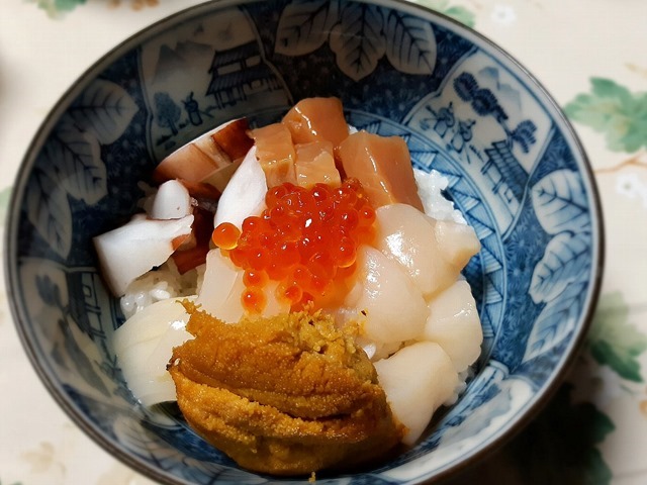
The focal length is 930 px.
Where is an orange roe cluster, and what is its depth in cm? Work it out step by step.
Pixel: (299, 244)
Edge pixels: (243, 278), (370, 205)
Apparent size = sqrt((370 - 243)^2 + (278 - 205)^2) = 146 px
Real size ≈ 3.8 cm
Distance from the camera = focal length * real size / apparent size = 930 * 3.8 / 146 = 24.2 cm
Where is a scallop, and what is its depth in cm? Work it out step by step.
Pixel: (424, 246)
Edge pixels: (376, 218), (462, 268)
Apparent size = sqrt((462 - 376)^2 + (268 - 218)^2) = 99 px
Real size ≈ 2.7 cm
Distance from the camera = focal length * real size / apparent size = 930 * 2.7 / 99 = 25.4 cm
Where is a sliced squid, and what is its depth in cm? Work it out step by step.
Pixel: (151, 349)
Edge pixels: (140, 401), (162, 300)
Apparent size = sqrt((162 - 140)^2 + (401 - 300)^2) = 103 px
Real size ≈ 2.7 cm
Distance from the camera = focal length * real size / apparent size = 930 * 2.7 / 103 = 24.4 cm
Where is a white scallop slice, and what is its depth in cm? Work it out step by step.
Pixel: (417, 384)
Edge pixels: (406, 444), (425, 342)
Apparent size = sqrt((425 - 406)^2 + (444 - 342)^2) = 104 px
Real size ≈ 2.6 cm
Distance from the camera = focal length * real size / apparent size = 930 * 2.6 / 104 = 23.2 cm
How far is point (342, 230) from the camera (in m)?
0.24
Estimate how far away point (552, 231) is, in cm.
23.8
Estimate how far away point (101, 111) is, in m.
0.25
